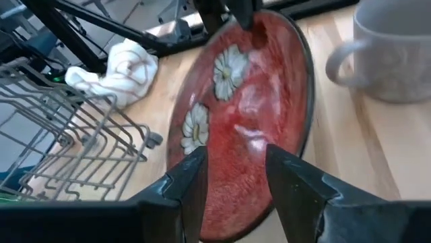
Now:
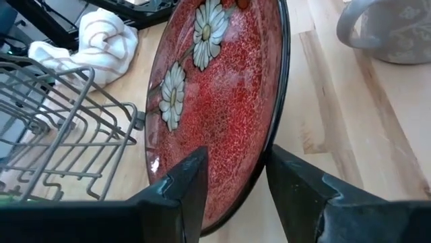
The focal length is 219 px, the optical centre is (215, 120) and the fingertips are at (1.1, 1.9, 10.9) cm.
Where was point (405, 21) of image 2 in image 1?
[386, 65]
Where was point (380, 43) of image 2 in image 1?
[369, 82]
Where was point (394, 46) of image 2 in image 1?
[380, 85]
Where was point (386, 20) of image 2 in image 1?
[369, 64]
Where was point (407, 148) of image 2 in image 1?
[391, 181]
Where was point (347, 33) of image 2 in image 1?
[334, 74]
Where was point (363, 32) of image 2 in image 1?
[352, 73]
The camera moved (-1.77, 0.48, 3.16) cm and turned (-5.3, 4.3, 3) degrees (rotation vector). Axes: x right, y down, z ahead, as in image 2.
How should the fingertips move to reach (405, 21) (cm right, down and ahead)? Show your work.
In image 1: (386, 65)
Lens distortion: small
With the camera's turn undone = (386, 65) rotated by (5.3, -4.3, -3) degrees = (362, 38)
Disparity in x = 362 - 405 = -43 px
Pixels from centre = 362 - 215 = 147 px
Depth = (focal length * move right - pixels from centre * move ahead) / disparity = (219 * (-1.77) - 147 * 3.16) / (-43) = (-387.63 - 464.52) / (-43) = -852.15 / (-43) = 19.8 cm
Right of the camera ≈ 17.5 cm
Down from the camera ≈ -9.1 cm
Offset = (right, down, depth) - fingertips = (17.5, -9.1, 19.8) - (1.1, 1.9, 10.9) = (16.4, -11.0, 8.9) cm
Between the fingers? no
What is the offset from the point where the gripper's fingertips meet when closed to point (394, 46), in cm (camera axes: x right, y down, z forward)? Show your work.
In image 1: (380, 85)
Lens distortion: small
With the camera's turn undone = (380, 85) rotated by (5.3, -4.3, -3) degrees = (356, 58)
Disparity in x = 356 - 394 = -38 px
Pixels from centre = 356 - 215 = 141 px
Depth = (focal length * move right - pixels from centre * move ahead) / disparity = (219 * (-1.77) - 141 * 3.16) / (-38) = (-387.63 - 445.56) / (-38) = -833.19 / (-38) = 21.9 cm
Right of the camera ≈ 18.2 cm
Down from the camera ≈ -7.5 cm
Offset = (right, down, depth) - fingertips = (18.2, -7.5, 21.9) - (1.1, 1.9, 10.9) = (17.1, -9.4, 11.0) cm
Between the fingers? no
